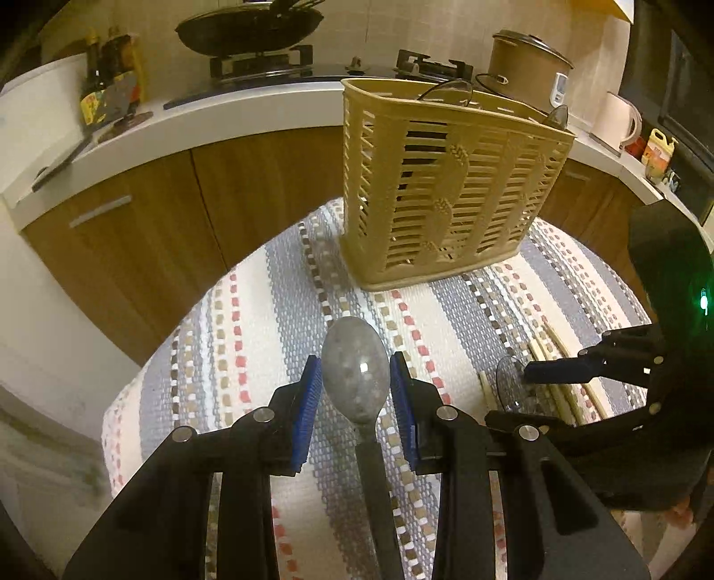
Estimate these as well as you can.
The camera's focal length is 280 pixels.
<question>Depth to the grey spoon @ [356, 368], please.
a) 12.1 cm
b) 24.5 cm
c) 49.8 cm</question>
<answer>a</answer>
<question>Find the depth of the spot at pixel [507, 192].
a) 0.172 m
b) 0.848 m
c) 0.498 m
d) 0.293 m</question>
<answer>a</answer>
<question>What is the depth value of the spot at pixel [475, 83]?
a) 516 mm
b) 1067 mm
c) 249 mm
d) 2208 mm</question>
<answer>a</answer>
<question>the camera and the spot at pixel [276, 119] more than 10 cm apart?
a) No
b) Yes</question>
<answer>b</answer>
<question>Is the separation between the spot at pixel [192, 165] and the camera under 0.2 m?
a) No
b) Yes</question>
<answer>a</answer>
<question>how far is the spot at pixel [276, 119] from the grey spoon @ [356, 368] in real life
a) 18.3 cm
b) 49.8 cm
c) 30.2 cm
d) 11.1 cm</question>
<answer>c</answer>
